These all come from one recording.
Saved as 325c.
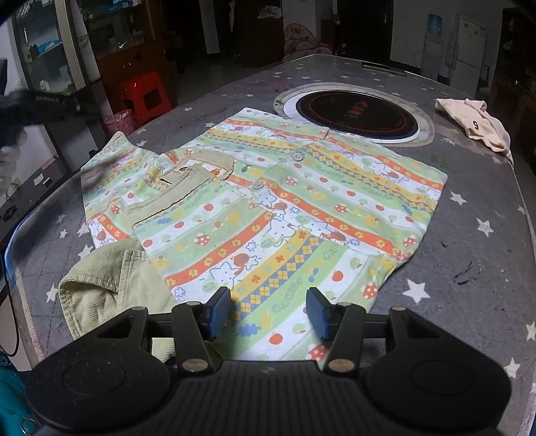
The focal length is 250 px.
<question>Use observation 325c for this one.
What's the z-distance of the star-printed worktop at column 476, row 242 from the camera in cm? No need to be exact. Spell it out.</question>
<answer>Twenty centimetres</answer>
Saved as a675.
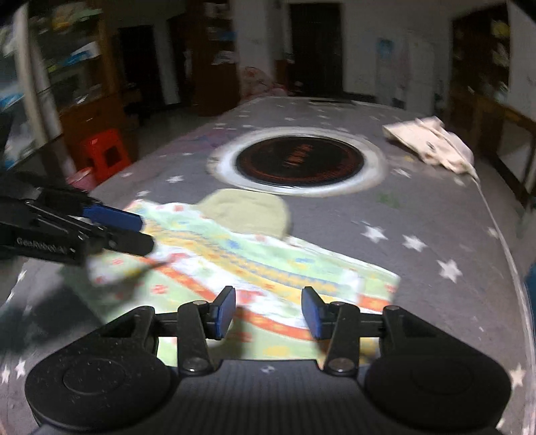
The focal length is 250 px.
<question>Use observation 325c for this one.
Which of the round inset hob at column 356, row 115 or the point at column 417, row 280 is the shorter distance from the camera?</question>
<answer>The point at column 417, row 280</answer>
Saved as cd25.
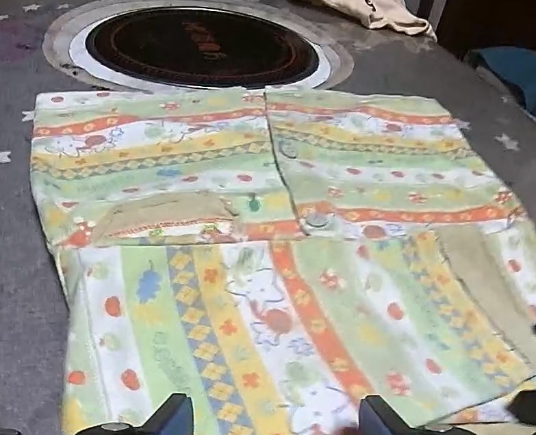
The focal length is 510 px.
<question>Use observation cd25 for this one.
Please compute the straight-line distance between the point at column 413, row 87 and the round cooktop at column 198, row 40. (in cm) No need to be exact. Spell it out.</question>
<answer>Twenty-two centimetres</answer>
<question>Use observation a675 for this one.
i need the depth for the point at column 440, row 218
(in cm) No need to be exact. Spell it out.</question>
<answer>Twenty-six centimetres</answer>
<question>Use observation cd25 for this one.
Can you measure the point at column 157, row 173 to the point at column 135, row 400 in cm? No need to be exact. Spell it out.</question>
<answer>Fifteen centimetres</answer>
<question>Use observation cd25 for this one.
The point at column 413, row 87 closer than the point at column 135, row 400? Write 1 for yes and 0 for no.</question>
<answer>0</answer>
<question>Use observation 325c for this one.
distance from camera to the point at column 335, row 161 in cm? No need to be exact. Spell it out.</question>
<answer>Twenty-eight centimetres</answer>
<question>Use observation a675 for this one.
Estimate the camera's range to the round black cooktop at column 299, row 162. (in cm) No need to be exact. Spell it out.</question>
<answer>Forty-one centimetres</answer>
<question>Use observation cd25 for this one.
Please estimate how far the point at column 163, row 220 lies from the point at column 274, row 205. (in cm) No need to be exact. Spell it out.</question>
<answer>Six centimetres</answer>
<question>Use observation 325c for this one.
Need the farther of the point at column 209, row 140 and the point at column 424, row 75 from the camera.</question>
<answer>The point at column 424, row 75</answer>
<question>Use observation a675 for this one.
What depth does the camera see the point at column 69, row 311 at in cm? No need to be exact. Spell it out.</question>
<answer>Eighteen centimetres</answer>
